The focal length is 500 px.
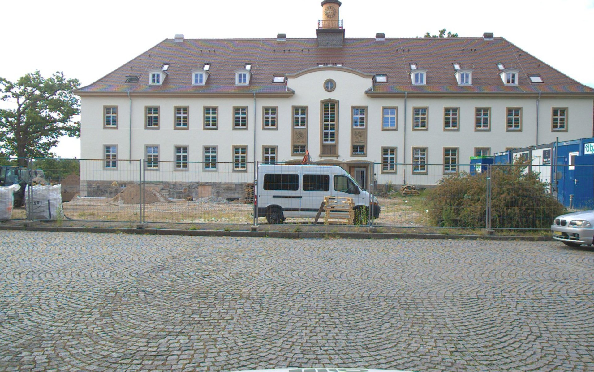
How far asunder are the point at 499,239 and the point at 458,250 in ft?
13.3

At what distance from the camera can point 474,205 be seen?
52.9 ft

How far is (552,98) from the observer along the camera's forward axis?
4784cm

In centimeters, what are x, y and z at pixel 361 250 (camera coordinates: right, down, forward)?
(136, 145, 1129)

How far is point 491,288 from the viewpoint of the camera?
7.21 metres

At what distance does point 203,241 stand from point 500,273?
23.4 ft

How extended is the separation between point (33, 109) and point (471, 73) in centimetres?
6571

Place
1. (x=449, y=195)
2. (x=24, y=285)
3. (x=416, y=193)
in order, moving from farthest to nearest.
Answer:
(x=416, y=193)
(x=449, y=195)
(x=24, y=285)

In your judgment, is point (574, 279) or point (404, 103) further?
point (404, 103)

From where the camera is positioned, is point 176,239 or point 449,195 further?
point 449,195

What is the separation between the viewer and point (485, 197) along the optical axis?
16.1 meters

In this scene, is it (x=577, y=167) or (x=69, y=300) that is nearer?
(x=69, y=300)

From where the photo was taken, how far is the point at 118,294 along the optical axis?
265 inches

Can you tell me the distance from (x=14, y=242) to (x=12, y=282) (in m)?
5.16

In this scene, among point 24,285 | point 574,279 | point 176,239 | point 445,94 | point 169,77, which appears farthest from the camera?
point 169,77

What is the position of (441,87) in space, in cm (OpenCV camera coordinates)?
(1367, -889, 4881)

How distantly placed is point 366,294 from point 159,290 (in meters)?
2.90

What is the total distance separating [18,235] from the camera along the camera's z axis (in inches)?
539

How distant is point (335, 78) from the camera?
4900 cm

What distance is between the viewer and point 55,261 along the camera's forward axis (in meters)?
9.17

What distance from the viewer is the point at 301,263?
9.24m

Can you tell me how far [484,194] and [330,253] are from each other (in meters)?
7.63

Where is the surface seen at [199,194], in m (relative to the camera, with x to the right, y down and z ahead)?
(-10.28, 1.10, 49.87)
